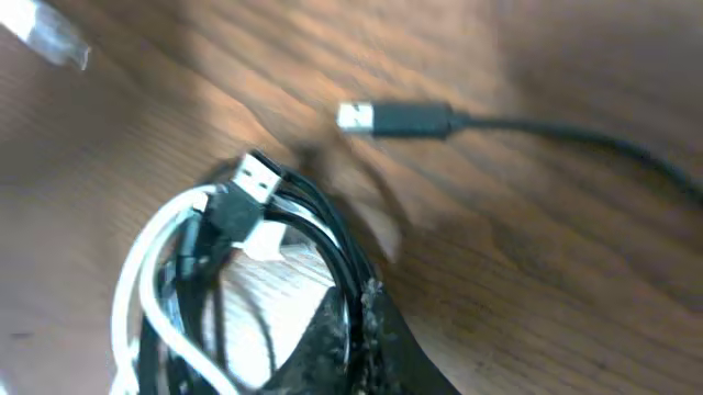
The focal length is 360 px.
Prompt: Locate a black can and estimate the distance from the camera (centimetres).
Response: No black can in view

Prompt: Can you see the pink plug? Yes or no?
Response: No

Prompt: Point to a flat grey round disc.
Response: No flat grey round disc in view

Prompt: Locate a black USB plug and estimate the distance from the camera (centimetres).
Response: [406, 119], 13.3 centimeters

